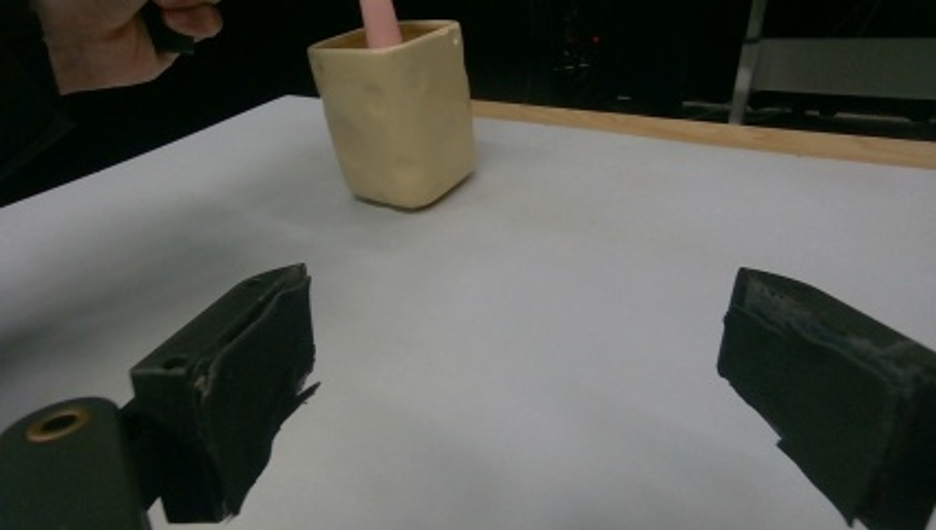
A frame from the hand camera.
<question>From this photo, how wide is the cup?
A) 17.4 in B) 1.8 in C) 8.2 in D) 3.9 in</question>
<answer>D)</answer>
